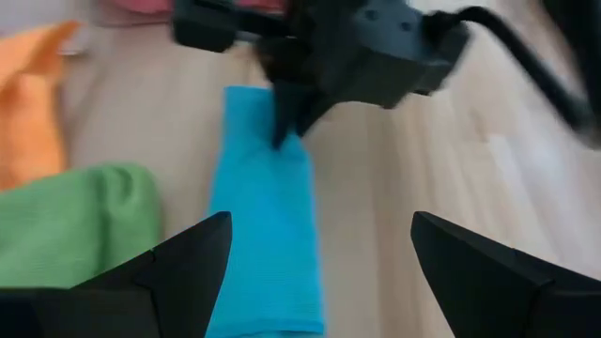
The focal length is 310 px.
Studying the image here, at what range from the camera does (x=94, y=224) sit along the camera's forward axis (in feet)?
0.559

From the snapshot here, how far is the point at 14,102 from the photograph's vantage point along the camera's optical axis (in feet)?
0.764

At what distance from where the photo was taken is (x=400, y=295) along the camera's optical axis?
20.3 centimetres

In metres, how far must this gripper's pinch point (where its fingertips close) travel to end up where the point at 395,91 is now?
0.087

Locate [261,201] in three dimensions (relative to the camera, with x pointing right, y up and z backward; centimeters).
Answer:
(-2.7, -2.1, -21.8)

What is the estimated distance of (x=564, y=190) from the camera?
0.877ft

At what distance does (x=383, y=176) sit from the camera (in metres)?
0.251

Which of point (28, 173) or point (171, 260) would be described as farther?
point (28, 173)

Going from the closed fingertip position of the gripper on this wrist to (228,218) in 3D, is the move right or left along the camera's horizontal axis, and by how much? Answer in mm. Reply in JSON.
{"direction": "left", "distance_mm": 34}

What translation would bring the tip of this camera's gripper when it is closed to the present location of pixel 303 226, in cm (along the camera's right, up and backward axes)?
(-0.7, -2.1, -10.7)

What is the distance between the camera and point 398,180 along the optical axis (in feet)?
0.825

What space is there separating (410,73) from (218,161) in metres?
0.154

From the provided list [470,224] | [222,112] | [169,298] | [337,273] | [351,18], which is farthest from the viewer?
[222,112]

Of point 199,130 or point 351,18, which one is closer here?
point 351,18

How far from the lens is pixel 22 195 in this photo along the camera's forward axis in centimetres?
16.3

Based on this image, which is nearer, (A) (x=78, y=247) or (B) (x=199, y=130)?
(A) (x=78, y=247)

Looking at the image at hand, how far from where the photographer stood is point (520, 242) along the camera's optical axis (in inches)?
9.25

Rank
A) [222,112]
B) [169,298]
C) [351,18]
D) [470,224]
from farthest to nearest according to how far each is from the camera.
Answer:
1. [222,112]
2. [470,224]
3. [351,18]
4. [169,298]

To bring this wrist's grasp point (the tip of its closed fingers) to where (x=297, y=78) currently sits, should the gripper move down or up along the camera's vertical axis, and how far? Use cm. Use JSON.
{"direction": "up", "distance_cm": 7.9}

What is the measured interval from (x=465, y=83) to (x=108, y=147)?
35.0cm

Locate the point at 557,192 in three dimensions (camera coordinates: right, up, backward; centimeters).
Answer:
(22.7, -1.8, -26.5)

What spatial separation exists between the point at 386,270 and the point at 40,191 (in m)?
0.215

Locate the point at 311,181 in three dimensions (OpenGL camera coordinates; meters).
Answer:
(0.010, -0.008, -0.241)

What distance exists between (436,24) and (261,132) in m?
0.144

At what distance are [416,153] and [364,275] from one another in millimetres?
121

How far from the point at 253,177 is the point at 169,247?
15.2 cm

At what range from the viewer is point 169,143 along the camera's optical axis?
0.245 m
